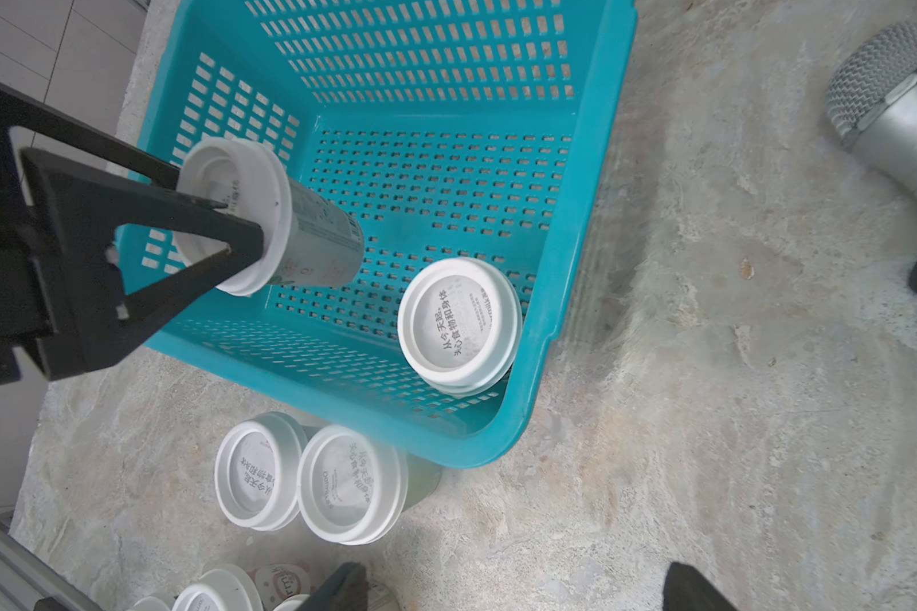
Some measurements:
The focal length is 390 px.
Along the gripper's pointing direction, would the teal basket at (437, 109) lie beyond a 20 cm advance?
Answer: yes
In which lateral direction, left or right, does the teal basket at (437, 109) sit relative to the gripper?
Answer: left
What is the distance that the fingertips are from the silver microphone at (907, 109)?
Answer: 26.1 cm
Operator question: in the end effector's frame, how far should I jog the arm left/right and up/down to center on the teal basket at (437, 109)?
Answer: 6.8 cm left and 11.8 cm up
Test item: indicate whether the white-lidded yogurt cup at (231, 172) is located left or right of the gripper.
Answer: left
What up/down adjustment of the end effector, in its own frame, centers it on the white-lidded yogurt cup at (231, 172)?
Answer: 8.0 cm up
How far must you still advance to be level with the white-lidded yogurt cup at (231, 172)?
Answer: 15.4 cm
